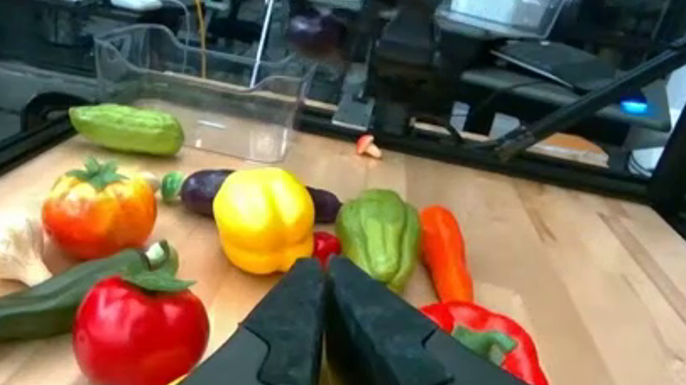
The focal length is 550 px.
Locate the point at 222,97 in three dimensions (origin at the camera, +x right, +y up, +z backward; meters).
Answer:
(-0.138, 0.108, -0.608)

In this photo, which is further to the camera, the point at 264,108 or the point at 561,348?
the point at 264,108

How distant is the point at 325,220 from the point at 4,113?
3.014 meters

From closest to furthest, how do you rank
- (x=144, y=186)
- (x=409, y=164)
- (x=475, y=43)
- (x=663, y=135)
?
(x=144, y=186) < (x=409, y=164) < (x=663, y=135) < (x=475, y=43)

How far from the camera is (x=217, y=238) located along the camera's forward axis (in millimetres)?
462

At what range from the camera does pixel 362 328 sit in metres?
0.074

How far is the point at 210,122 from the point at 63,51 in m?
3.264

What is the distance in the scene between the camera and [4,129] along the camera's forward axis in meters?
2.637

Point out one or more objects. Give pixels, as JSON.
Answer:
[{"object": "narrow clear plastic bin", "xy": [198, 88]}]

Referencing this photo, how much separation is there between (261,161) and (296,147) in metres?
0.087

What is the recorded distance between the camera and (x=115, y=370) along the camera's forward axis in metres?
0.268

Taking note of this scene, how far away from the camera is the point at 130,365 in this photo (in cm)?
26.7

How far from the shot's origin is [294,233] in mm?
407

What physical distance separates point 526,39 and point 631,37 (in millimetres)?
3122

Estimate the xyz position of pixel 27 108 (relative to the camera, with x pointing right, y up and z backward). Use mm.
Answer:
(-363, 96, -587)

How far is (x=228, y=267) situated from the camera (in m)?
0.429

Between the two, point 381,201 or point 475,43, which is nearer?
point 381,201

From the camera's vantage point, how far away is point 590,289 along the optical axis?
1.713ft
